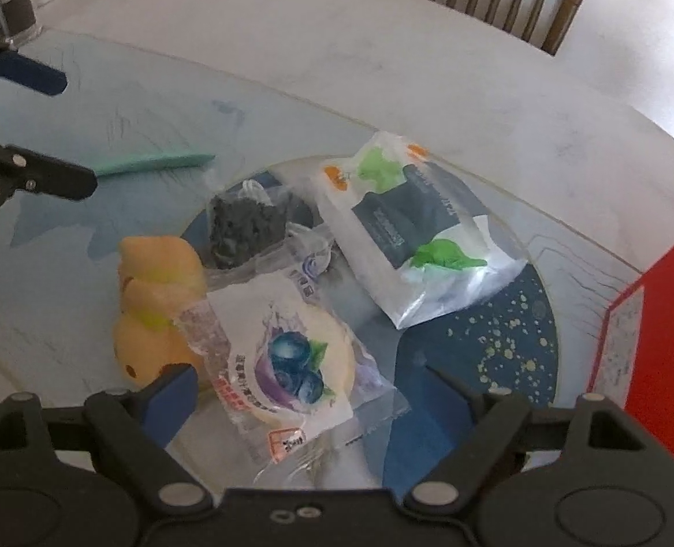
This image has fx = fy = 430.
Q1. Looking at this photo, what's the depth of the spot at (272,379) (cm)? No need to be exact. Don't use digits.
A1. Seventeen centimetres

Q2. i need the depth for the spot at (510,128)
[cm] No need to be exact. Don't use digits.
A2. Thirty-five centimetres

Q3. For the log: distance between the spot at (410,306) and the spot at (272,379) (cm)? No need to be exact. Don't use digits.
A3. Eight centimetres

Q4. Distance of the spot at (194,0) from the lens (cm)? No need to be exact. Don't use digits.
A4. Forty-two centimetres

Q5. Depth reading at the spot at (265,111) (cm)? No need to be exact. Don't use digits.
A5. Thirty-two centimetres

